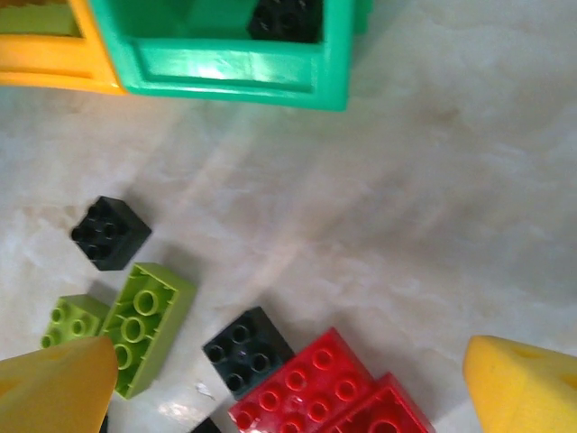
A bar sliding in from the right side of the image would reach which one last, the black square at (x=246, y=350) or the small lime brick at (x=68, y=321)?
The small lime brick.
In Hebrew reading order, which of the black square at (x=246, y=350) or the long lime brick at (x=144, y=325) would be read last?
The long lime brick.
